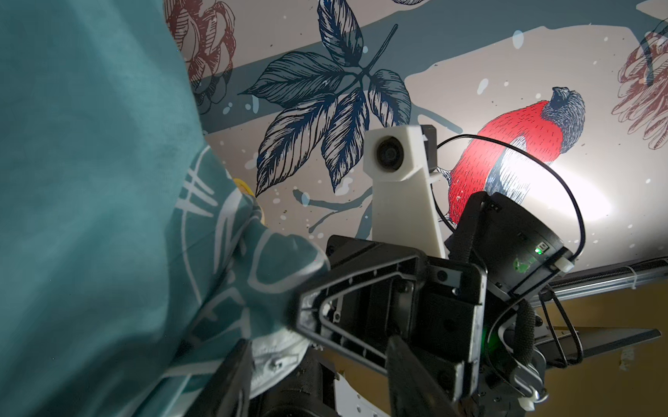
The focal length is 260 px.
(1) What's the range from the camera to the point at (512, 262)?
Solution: 7.9 inches
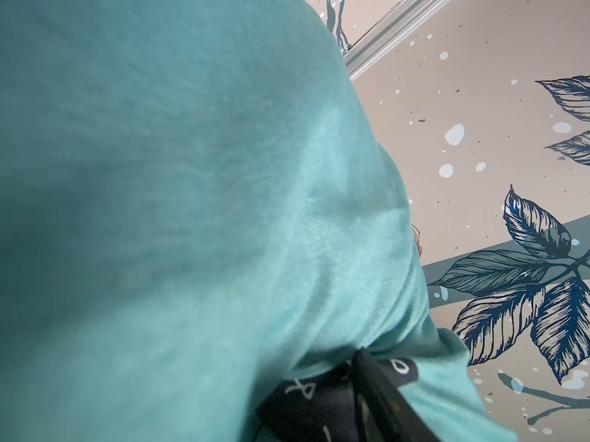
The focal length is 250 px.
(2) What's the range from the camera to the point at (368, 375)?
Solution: 3.1 inches
